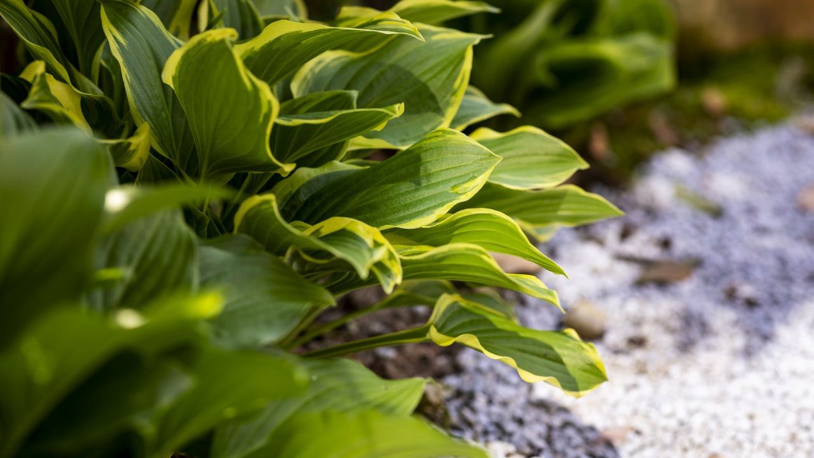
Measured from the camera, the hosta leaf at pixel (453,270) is 584mm away.
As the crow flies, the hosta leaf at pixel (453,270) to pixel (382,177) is 77mm.
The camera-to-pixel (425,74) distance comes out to 666mm.
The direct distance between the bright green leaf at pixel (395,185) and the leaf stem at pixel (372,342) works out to 114mm.
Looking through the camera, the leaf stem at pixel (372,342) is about 651mm away.
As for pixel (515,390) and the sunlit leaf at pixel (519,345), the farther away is pixel (515,390).
